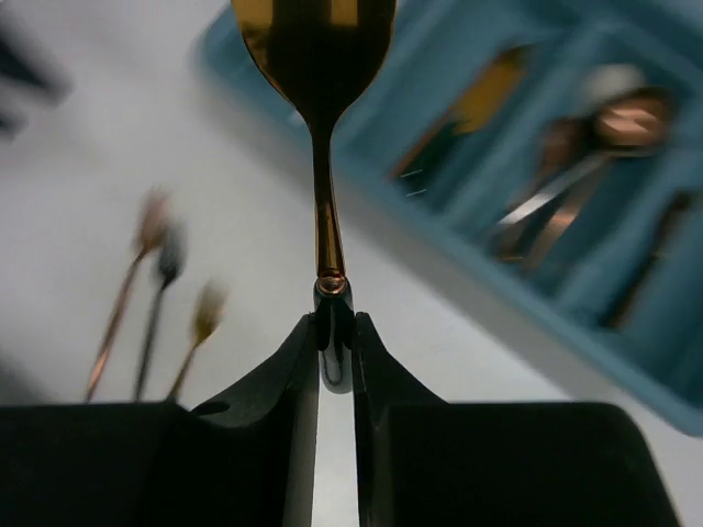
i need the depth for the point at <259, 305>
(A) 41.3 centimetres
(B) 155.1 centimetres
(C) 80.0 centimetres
(A)

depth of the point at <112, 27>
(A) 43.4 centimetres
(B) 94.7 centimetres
(A)

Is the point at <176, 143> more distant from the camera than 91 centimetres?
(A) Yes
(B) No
(B)

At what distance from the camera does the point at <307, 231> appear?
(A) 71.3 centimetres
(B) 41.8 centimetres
(B)

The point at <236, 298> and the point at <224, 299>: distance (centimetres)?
1.2 centimetres

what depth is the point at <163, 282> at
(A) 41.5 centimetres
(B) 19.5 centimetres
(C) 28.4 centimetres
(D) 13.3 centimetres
(A)

